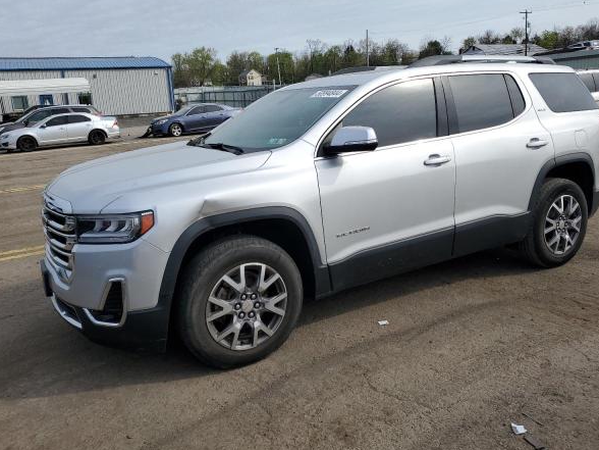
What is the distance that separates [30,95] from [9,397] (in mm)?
39725

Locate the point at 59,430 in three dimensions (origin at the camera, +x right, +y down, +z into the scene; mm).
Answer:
(-1287, 1099, 2933)

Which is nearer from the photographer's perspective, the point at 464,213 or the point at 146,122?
the point at 464,213

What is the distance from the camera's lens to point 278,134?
389 centimetres

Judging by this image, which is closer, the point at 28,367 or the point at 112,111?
the point at 28,367

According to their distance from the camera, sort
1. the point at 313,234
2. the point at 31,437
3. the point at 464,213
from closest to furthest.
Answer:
the point at 31,437, the point at 313,234, the point at 464,213

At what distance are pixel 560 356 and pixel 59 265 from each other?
319 cm

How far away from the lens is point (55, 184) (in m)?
3.72

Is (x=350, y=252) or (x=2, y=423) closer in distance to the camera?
(x=2, y=423)

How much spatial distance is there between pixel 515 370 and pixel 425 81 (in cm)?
222

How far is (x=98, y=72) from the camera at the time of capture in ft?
140

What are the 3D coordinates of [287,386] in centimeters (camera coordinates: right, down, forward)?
(-7, 96, 323)

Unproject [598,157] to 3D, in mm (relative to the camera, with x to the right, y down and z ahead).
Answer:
(2821, -635, 5070)

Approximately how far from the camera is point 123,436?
284 centimetres

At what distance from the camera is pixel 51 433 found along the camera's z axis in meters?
2.91

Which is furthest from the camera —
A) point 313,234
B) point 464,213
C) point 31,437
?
point 464,213

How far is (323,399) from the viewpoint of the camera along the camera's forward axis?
3070 mm

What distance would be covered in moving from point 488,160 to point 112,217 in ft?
9.45

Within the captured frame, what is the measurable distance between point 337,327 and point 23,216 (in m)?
6.50

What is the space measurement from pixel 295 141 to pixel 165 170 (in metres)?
0.88

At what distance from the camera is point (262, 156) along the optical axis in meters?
3.51

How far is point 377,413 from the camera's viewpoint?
2.92 metres

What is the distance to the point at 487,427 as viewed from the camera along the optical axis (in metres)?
2.76
